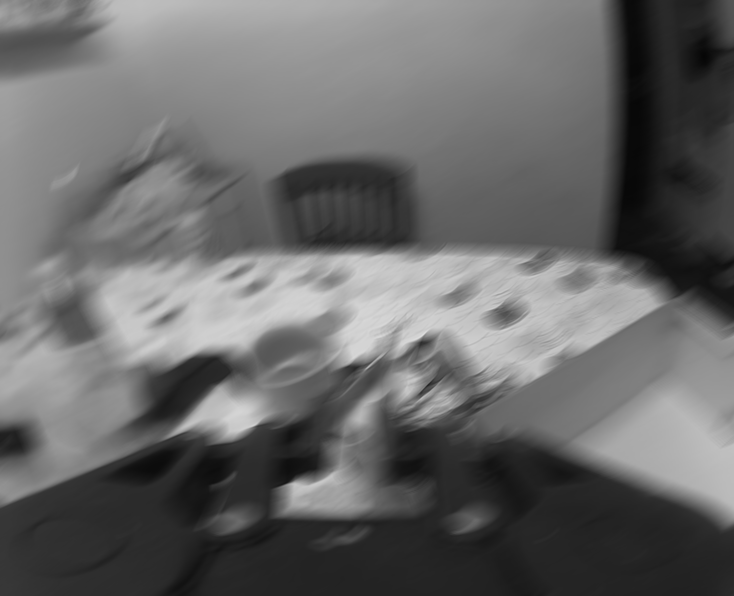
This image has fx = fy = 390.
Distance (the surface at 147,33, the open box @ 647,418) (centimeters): 168
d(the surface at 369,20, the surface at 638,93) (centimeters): 237
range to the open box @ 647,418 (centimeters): 31
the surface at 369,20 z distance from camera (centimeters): 100
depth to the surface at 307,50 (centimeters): 107
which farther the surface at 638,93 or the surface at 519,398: surface at 638,93
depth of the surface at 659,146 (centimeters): 221
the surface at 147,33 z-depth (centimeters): 104
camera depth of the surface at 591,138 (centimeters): 108
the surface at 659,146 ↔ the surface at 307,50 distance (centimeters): 264
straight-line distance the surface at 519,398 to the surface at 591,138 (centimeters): 121
